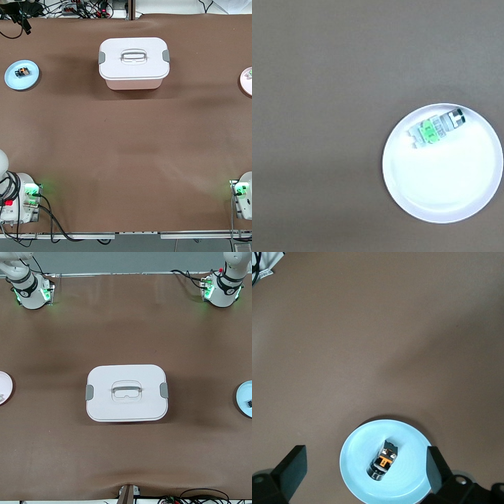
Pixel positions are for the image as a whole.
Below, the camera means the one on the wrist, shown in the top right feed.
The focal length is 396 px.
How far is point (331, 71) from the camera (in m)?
0.599
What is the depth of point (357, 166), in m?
0.620
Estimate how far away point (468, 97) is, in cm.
60.7
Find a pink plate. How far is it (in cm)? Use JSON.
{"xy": [443, 163], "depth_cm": 61.9}
